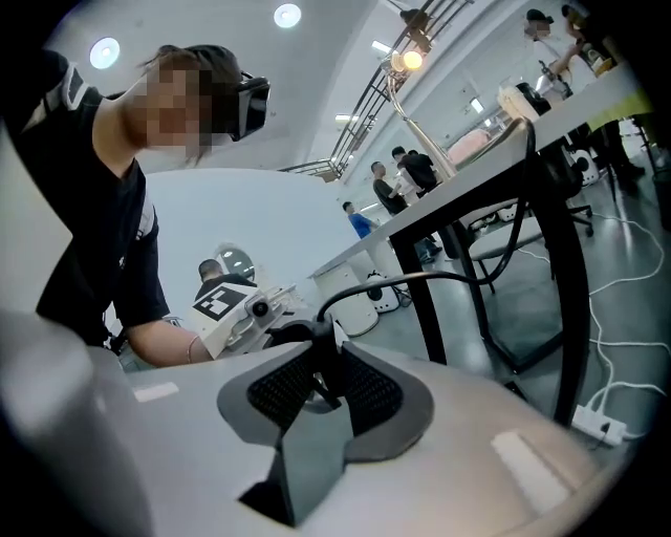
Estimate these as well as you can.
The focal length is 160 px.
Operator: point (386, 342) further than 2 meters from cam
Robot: No.
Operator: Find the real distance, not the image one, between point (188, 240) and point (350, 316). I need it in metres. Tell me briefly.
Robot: The distance from point (188, 240) to point (350, 316) is 1.97 meters.
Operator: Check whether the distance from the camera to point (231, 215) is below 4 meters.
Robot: Yes.
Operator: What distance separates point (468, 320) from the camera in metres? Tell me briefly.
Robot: The scene depth at point (468, 320) is 0.78 meters.
